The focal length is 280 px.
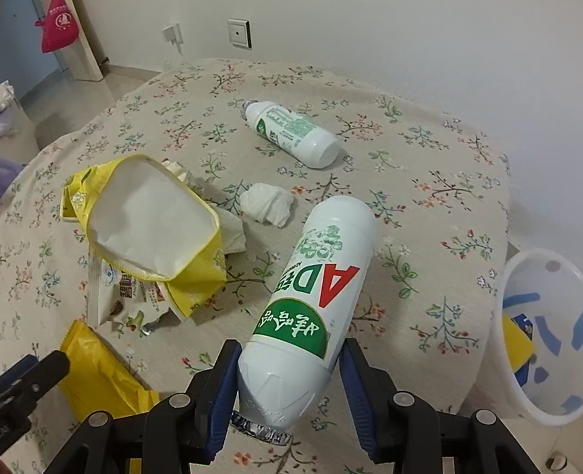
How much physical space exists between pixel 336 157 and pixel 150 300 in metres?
0.21

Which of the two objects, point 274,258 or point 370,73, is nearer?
point 274,258

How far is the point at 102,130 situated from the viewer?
13.53 inches

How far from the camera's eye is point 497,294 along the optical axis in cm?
18.8

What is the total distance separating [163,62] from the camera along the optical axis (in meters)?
1.00

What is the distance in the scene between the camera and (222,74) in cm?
35.3

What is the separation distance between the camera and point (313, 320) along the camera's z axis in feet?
0.33

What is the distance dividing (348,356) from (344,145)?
229 mm

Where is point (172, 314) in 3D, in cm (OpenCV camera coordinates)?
(-8.7, 5.4, 18.7)

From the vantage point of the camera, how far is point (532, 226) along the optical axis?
418mm

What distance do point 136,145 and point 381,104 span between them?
0.31 m

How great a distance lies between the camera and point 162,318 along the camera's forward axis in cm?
18.5

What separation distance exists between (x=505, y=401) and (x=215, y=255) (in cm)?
26.7

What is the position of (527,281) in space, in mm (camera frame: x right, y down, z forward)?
(286, 43, 254)

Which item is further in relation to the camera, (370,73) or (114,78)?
(114,78)

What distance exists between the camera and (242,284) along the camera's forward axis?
20.1cm

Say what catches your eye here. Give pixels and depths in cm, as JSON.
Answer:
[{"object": "crumpled white tissue", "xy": [268, 203], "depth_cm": 21.9}, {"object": "printed snack wrapper", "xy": [124, 305], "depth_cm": 18.2}]

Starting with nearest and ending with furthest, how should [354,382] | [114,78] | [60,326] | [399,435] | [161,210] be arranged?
[399,435] → [354,382] → [161,210] → [60,326] → [114,78]
